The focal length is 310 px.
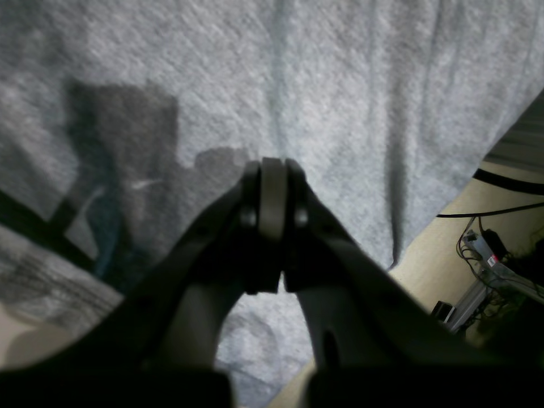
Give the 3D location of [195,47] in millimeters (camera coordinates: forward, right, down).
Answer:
(133, -33, -68)

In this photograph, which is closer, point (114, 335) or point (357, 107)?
point (114, 335)

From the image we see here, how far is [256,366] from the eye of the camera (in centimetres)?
21.8

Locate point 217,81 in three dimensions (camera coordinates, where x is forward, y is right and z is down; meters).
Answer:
(0.141, -0.025, -0.056)

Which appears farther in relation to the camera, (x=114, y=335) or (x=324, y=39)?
(x=324, y=39)

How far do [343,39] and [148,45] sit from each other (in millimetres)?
95

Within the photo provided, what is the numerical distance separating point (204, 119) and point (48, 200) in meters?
0.076

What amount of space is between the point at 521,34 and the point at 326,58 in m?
0.153

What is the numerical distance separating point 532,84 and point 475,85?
64 mm

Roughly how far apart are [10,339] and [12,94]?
112 mm

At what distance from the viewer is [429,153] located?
0.696 feet

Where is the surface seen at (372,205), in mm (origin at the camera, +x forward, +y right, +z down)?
(207, 67, 1)

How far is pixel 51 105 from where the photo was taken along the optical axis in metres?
0.119

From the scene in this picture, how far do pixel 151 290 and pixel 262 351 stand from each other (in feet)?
0.563

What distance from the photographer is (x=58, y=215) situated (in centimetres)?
13.2

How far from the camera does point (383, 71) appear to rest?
0.174 meters

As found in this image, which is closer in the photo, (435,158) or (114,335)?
(114,335)

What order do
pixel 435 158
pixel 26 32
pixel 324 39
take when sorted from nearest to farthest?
pixel 26 32 → pixel 324 39 → pixel 435 158

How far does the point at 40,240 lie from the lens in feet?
0.432

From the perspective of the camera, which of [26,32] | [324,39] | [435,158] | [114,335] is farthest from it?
[435,158]

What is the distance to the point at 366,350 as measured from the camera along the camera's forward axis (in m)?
0.062

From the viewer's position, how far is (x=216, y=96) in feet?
0.469

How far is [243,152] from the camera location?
15.6cm
